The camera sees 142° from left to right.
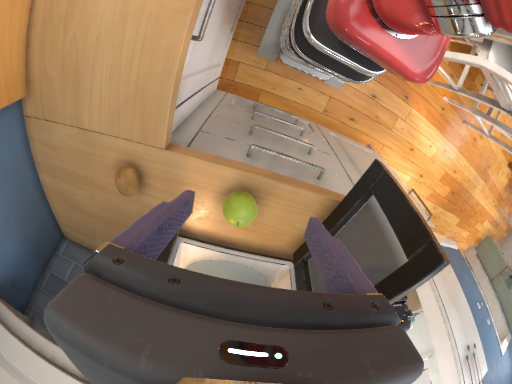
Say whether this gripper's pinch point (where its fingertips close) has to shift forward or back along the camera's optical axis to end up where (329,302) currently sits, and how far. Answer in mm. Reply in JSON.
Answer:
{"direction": "back", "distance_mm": 137}

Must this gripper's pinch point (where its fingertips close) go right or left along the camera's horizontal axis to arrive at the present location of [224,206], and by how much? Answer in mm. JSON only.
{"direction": "left", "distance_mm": 64}

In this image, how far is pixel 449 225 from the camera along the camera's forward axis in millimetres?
1944

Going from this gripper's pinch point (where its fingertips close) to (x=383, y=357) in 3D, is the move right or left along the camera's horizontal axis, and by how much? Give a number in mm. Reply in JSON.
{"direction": "right", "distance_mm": 46}

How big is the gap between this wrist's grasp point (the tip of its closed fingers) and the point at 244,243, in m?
0.424

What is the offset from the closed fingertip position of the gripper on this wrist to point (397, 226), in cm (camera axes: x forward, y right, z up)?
(8.6, 24.8, -3.6)

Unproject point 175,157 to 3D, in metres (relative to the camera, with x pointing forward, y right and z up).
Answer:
(0.428, -0.178, 0.076)

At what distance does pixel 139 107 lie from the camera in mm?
353

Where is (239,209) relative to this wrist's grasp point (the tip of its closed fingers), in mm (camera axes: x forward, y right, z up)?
(222, -29, -13)

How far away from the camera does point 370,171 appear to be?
0.404m

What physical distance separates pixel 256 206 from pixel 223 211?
0.074 metres

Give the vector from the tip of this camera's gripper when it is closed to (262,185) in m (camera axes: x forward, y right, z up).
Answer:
(0.265, 0.020, 0.038)

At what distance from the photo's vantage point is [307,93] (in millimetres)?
1153

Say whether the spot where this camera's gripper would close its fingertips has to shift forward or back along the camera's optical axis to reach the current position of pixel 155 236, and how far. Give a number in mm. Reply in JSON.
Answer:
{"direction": "back", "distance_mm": 92}

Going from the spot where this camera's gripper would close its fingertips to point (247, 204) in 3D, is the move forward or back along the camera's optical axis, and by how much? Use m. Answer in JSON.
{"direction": "forward", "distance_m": 0.230}

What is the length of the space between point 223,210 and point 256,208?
0.073 meters

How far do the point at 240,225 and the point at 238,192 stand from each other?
0.074 meters

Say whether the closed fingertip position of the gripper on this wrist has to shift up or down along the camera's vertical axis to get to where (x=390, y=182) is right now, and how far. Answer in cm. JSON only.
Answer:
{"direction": "up", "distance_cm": 4.2}

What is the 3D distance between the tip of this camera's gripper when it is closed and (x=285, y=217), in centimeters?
34.1

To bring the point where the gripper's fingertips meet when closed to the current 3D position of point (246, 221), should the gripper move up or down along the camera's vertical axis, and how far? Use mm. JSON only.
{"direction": "down", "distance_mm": 40}
